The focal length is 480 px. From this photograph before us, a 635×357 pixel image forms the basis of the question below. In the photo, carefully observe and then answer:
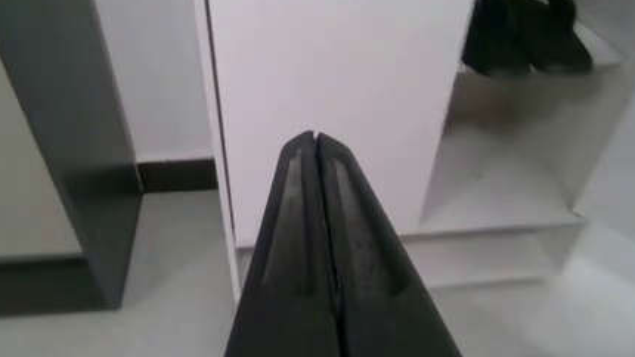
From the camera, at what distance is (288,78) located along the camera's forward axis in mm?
480

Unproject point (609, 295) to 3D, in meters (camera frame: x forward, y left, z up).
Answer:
(0.787, -0.442, -0.179)

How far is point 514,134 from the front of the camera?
825mm

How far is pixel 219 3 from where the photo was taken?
16.35 inches

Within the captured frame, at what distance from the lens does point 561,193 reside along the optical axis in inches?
28.98

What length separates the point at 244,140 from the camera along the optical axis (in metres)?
0.522

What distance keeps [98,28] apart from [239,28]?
352 mm

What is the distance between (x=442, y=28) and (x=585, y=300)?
1.745 ft

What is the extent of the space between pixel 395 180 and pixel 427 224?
124mm

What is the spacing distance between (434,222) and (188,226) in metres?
0.412

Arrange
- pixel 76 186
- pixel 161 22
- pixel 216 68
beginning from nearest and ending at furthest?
pixel 216 68 < pixel 76 186 < pixel 161 22

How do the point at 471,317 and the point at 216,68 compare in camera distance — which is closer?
the point at 216,68

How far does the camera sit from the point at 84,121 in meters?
0.608

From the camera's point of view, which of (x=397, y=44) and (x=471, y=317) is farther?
(x=471, y=317)

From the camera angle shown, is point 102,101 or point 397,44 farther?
point 102,101

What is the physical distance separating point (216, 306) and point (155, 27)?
1.403ft

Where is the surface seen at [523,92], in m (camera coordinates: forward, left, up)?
(0.826, -0.333, 0.142)

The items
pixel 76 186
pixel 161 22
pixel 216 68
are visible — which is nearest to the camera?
pixel 216 68

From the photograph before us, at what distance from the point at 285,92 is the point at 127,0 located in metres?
0.340

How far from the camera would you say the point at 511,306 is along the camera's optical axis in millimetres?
765

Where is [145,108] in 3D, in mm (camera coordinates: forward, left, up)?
(785, 288, 116)

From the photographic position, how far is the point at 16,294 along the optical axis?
0.685 m

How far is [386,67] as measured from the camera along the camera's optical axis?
1.610ft
